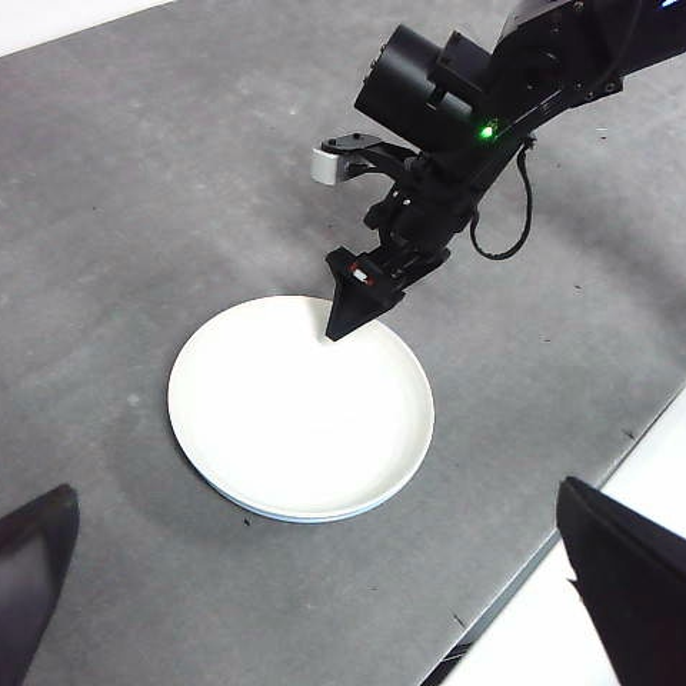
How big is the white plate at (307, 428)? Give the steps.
Actual size ≈ 20.6 cm
Opposite edges: (176, 360), (421, 459)
Size in pixels = √((421 − 176)² + (459 − 360)²) = 264 px
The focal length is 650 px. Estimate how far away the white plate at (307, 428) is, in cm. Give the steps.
Distance = focal length × actual size ÷ size in pixels = 650 × 20.6 ÷ 264 = 50.7 cm
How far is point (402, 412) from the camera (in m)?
0.515
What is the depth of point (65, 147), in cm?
68.3
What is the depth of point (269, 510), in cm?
45.2
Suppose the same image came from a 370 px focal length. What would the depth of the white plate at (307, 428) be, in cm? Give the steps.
Distance = focal length × actual size ÷ size in pixels = 370 × 20.6 ÷ 264 = 28.9 cm
